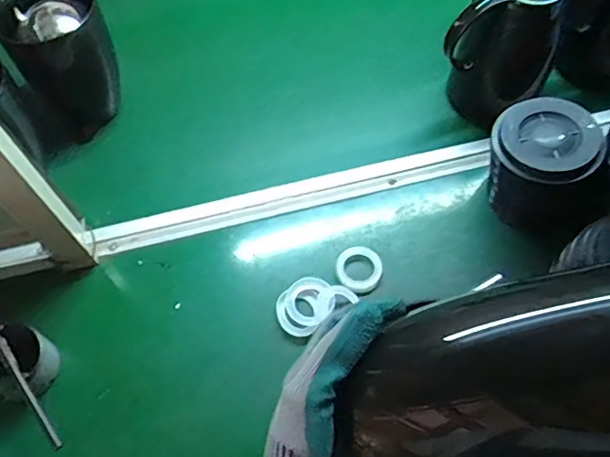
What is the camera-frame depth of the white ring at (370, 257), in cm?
71.0
